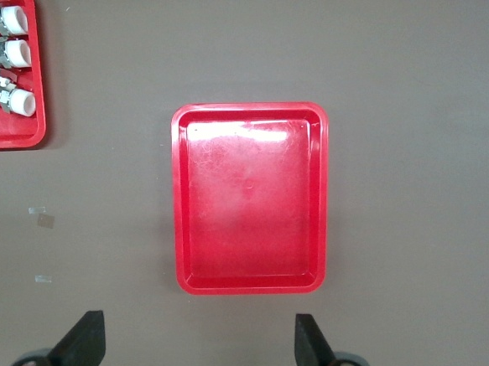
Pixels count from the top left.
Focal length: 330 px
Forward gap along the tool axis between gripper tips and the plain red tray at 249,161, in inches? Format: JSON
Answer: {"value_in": 16.7}
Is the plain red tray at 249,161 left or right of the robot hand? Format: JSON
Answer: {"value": "right"}
